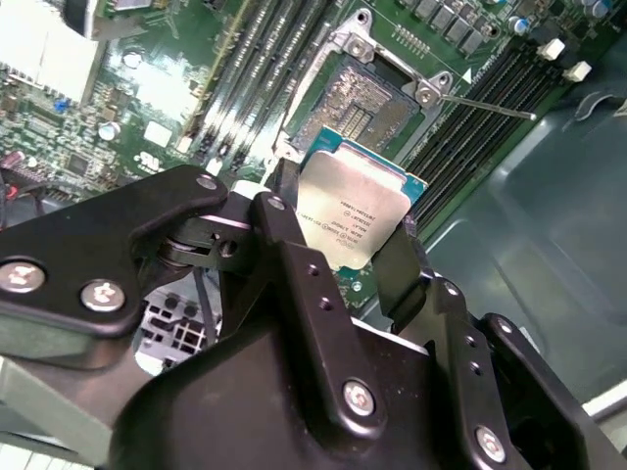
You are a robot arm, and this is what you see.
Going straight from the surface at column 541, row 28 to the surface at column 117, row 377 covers 223 mm.
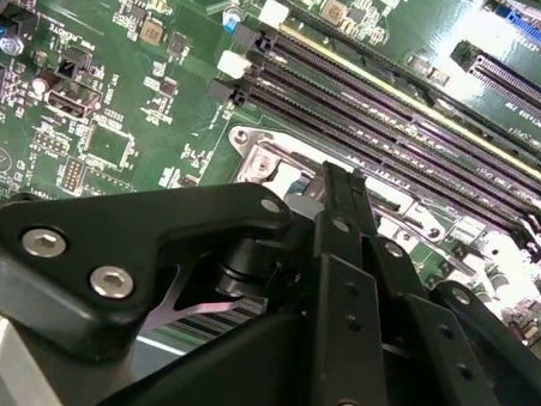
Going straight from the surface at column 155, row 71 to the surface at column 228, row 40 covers 30 mm.
